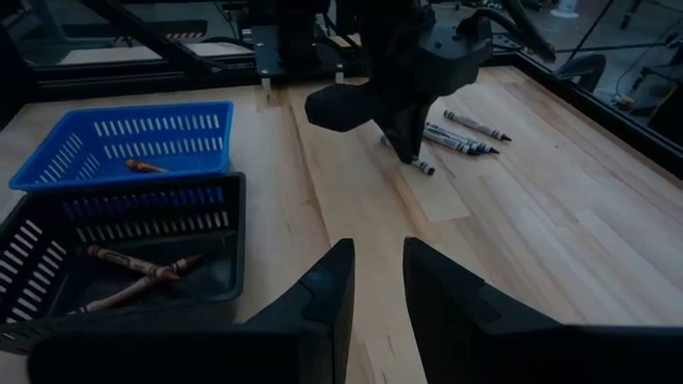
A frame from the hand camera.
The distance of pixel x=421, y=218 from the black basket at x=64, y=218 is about 28.4 centimeters.
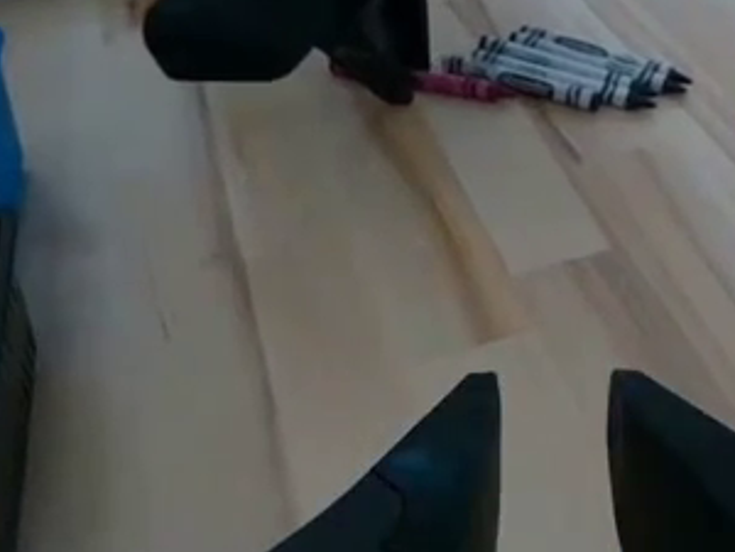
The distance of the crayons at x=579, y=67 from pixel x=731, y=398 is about 18.9 centimeters.
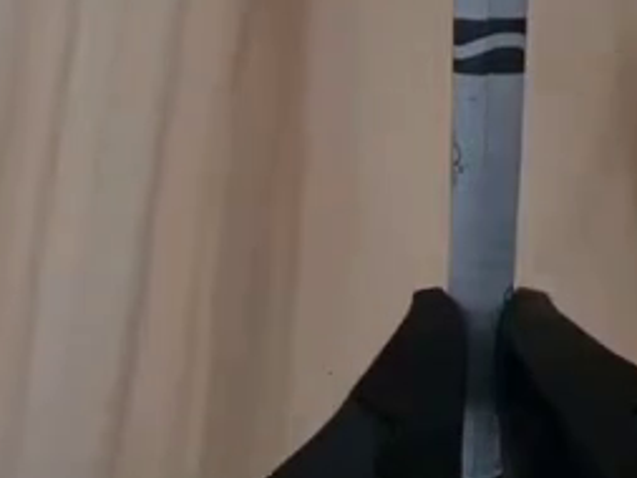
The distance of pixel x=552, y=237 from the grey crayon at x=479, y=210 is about 17.2 centimeters.
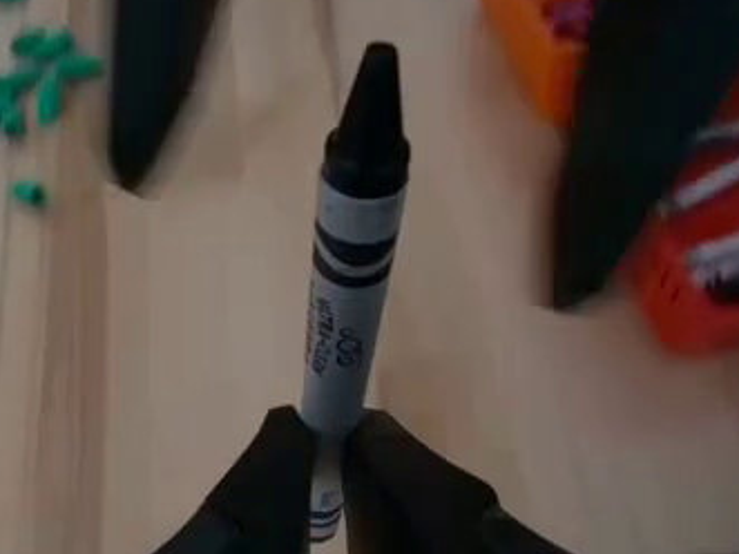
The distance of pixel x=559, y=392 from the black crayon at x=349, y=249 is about 22.4 centimeters.
